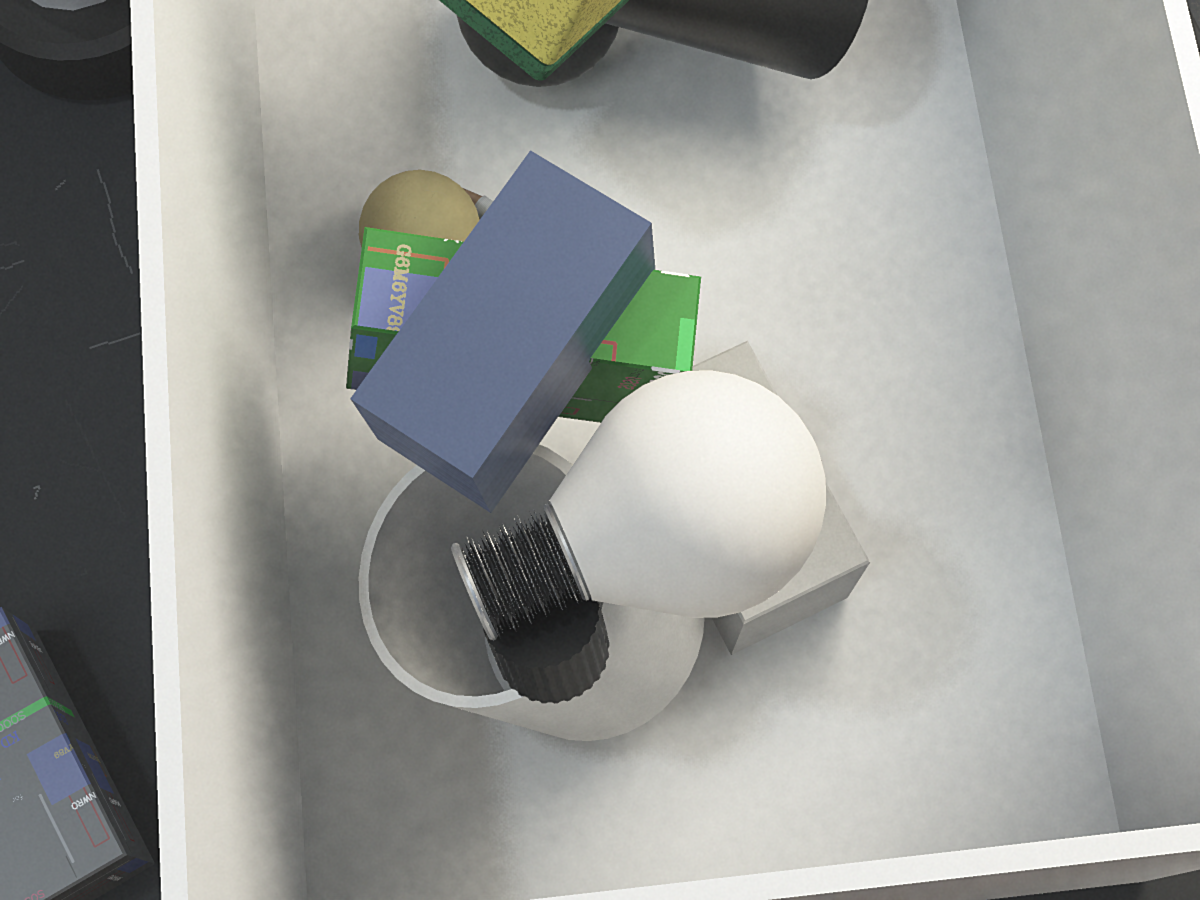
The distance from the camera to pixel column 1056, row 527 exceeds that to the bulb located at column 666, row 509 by 17 cm.
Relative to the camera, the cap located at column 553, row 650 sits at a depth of 42 cm.
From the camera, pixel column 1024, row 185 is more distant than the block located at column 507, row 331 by 15 cm.
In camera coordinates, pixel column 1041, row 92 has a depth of 54 cm.
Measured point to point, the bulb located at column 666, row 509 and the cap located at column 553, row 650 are 5 cm apart.
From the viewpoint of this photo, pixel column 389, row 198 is 56 cm away.
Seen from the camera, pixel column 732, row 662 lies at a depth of 55 cm.
